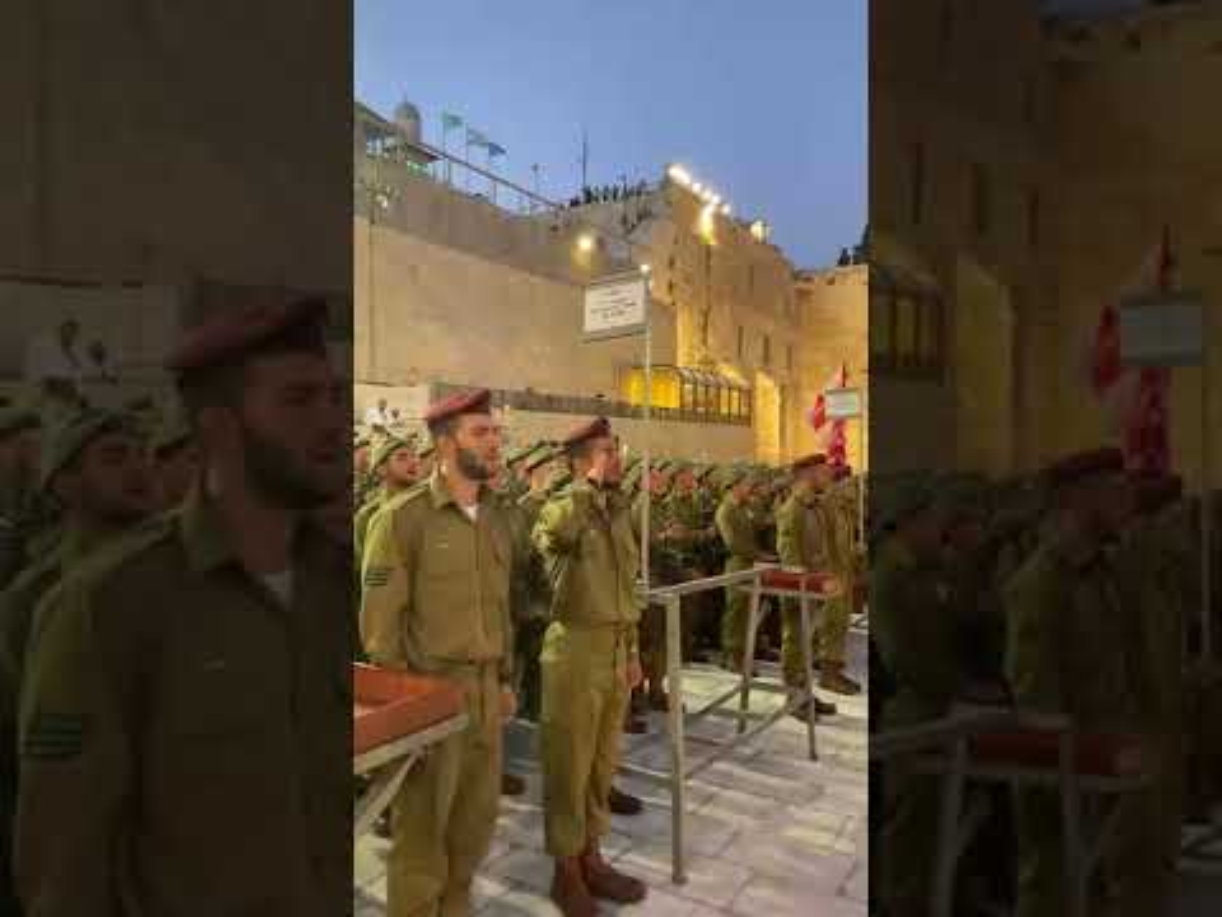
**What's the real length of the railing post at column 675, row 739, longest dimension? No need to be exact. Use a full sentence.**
End to end, the railing post at column 675, row 739 spans about 1.0 m.

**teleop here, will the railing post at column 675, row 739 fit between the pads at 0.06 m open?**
yes

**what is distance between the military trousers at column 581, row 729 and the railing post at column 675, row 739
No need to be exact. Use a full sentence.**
The Euclidean distance from the military trousers at column 581, row 729 to the railing post at column 675, row 739 measures 0.4 m.

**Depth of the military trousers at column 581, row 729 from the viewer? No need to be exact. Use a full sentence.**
The camera's distance to the military trousers at column 581, row 729 comes out to 3.9 m.

